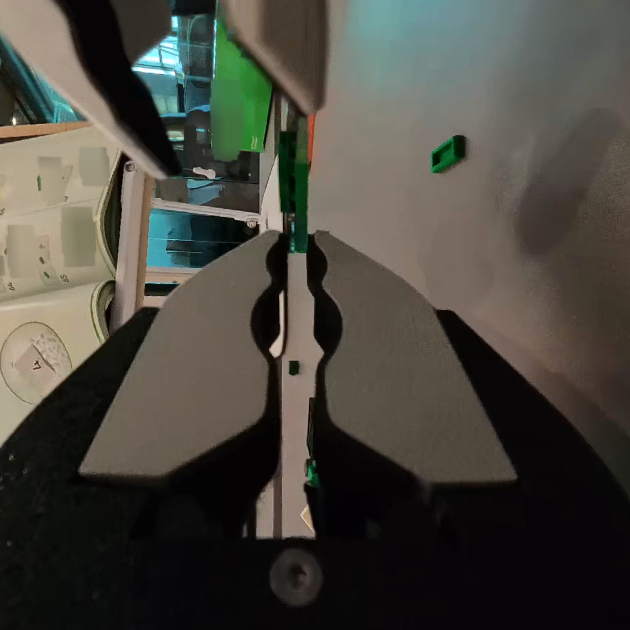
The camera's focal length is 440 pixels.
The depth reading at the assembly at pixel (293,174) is 4.5 inches.
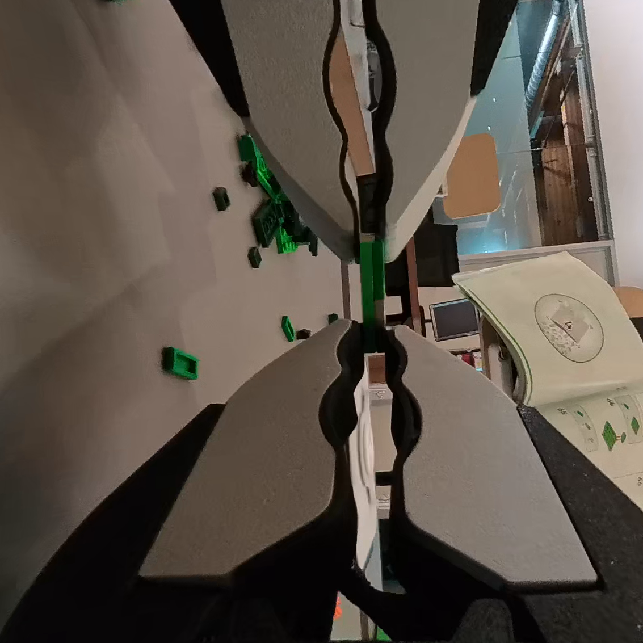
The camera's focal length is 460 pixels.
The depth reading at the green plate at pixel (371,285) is 5.1 inches.
